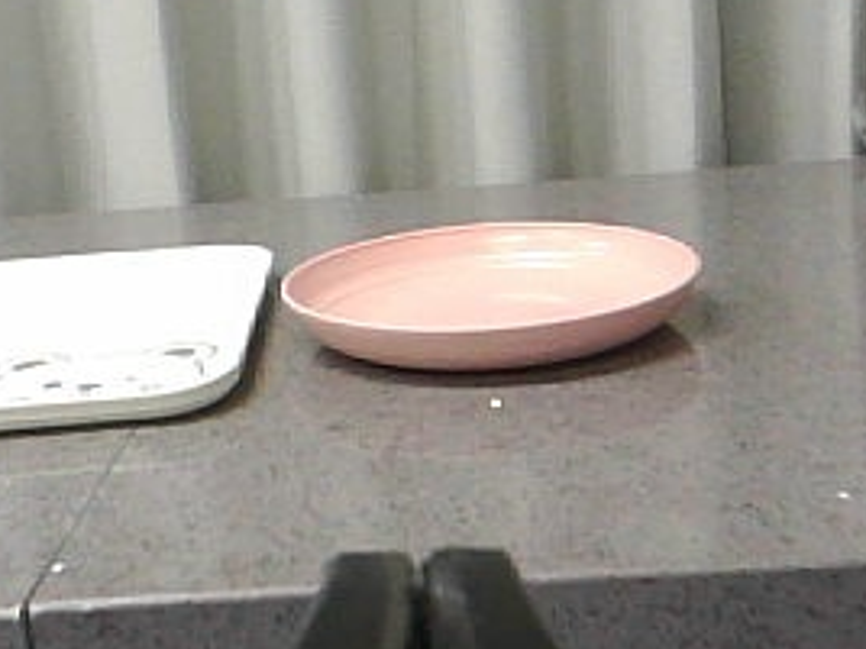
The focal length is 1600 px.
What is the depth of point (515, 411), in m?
0.64
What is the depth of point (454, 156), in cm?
113.0
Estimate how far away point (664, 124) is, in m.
1.12
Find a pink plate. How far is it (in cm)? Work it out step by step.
Pixel: (476, 295)
Edges: (282, 297), (686, 297)
Apparent size = 686 - 282 = 404 px
True size ~ 18.8 cm
Depth = focal length * true size / apparent size = 1600 * 18.8 / 404 = 74.5 cm
